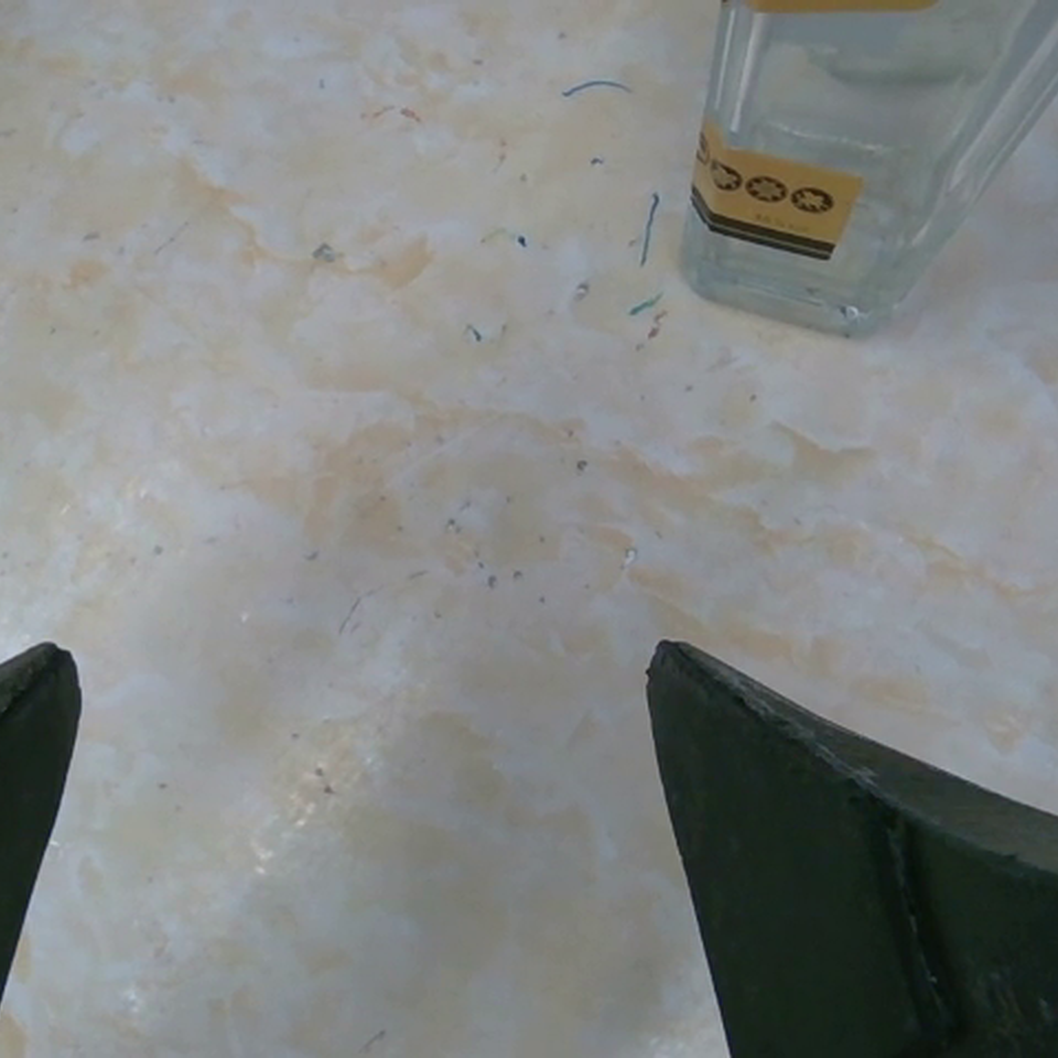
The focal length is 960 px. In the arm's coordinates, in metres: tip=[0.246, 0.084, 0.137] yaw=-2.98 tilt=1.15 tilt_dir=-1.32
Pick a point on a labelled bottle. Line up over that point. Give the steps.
Labelled bottle: pixel (878, 98)
Where the gripper would land: (450, 729)
Gap right in the picture ≈ 0.097 m
Gap up in the picture ≈ 0.113 m
Picture right, in the arm's axes = (cos(yaw), sin(yaw)) = (cos(-2.98), sin(-2.98)) = (-0.987, -0.161)
Picture up, in the arm's axes = (-sin(yaw), cos(yaw)) = (0.161, -0.987)
Move = gap right × picture right + gap up × picture up = 0.097 × (-0.987, -0.161) + 0.113 × (0.161, -0.987) = (-0.078, -0.127) m
Target = tip + move = (0.246, 0.084) + (-0.078, -0.127) = (0.168, -0.043) m
Distance to move = √((-0.078)² + (-0.127)²) = 0.149 m
Lined up to begin with (within 0.02 m)? 0.149 ≥ 0.02, so no
